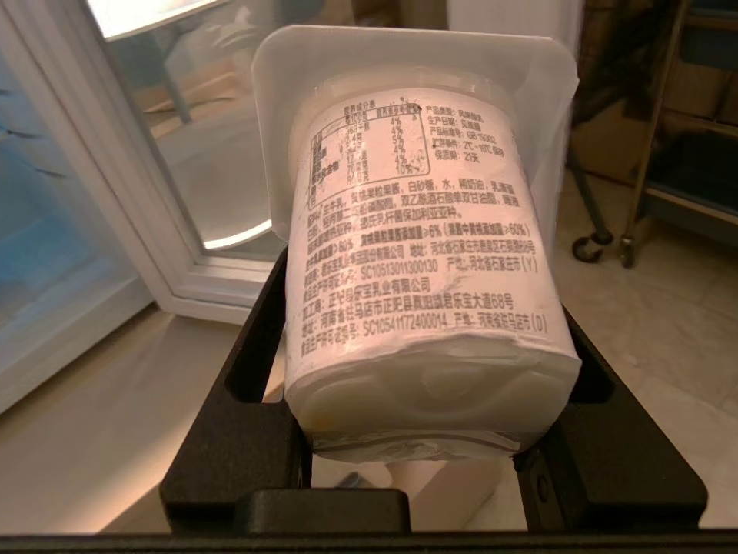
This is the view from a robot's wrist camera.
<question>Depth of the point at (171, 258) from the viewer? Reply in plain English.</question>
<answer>Approximately 0.47 m.</answer>
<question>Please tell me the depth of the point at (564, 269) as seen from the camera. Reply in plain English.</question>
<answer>It's 1.78 m away.</answer>
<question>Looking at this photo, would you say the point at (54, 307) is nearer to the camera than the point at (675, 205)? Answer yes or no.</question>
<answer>Yes</answer>
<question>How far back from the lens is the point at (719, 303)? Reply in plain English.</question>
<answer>Its depth is about 1.60 m.</answer>
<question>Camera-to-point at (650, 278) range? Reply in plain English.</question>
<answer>1.71 m or so.</answer>
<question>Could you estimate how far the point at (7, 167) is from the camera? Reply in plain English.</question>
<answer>Maybe 0.54 m.</answer>
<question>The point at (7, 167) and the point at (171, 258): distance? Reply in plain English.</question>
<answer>Straight line: 0.24 m.</answer>
